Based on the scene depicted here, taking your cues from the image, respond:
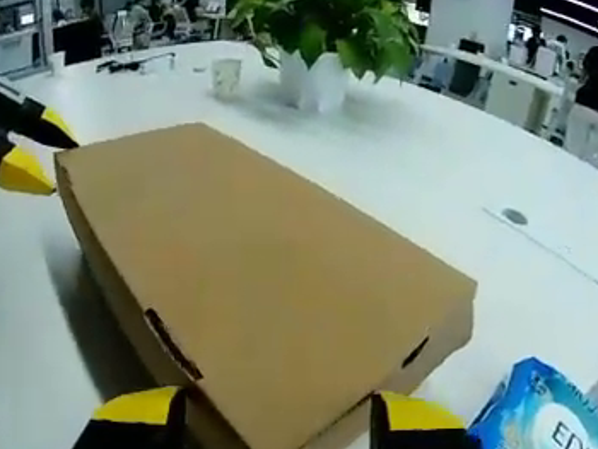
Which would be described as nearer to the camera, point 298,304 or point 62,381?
point 298,304

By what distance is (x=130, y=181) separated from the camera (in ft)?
0.72

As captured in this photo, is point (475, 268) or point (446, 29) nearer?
point (475, 268)

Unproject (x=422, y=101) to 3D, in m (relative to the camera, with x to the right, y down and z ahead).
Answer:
(0.346, -0.338, 0.918)

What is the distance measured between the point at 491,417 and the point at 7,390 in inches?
12.64

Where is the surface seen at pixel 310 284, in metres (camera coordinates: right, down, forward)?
(0.005, 0.026, 0.153)

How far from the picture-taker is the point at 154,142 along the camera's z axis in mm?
281

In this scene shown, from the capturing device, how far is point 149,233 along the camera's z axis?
0.559 ft

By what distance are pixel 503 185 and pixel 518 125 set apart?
2696 mm

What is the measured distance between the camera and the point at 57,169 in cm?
25.2

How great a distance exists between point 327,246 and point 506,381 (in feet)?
0.56

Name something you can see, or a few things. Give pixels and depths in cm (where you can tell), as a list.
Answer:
- plant (327, 26): 56.5 cm
- blue wipes pack (566, 444)

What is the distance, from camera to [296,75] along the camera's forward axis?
2.204 ft

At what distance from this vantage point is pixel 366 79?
1076mm

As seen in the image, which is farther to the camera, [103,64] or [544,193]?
[103,64]

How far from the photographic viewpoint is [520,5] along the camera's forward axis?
15.076 feet

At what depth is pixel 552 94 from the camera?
2330 millimetres

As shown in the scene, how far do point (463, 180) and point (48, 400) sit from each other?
57.5 centimetres
